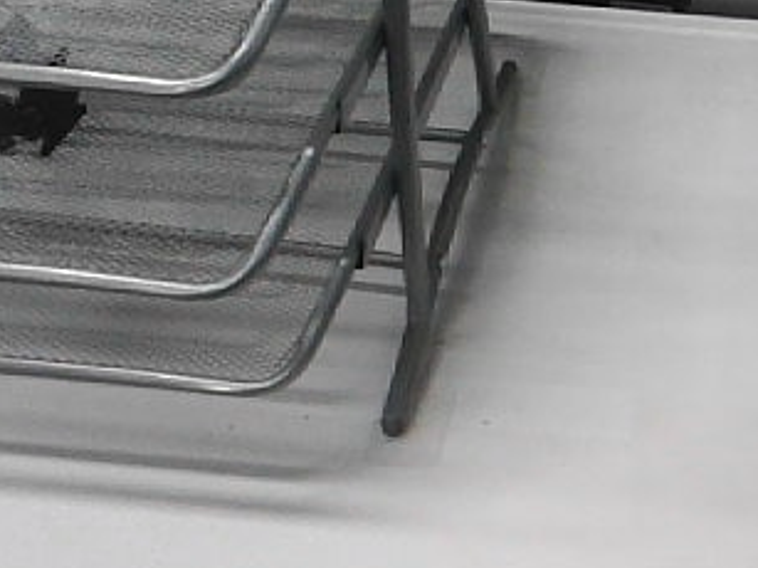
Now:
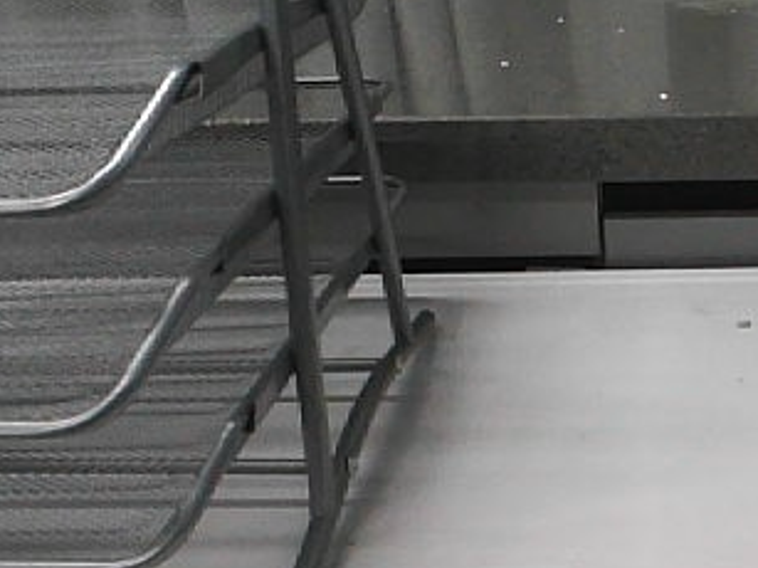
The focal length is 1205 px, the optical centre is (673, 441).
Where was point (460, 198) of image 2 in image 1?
out of view
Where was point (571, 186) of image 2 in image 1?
out of view
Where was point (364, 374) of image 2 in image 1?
[452, 150]
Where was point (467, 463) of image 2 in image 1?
[547, 257]
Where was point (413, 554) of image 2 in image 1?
[497, 361]
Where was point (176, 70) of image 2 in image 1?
out of view
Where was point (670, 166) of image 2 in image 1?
out of view
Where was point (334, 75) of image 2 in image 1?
out of view
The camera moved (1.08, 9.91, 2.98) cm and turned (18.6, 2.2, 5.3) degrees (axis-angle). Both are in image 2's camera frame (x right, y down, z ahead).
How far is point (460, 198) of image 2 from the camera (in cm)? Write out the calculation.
Match in image 1: out of view, so can't triangulate
Estimated depth ≈ 72.2 cm
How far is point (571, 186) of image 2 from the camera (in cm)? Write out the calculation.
Match in image 1: out of view, so can't triangulate
Estimated depth ≈ 71.5 cm
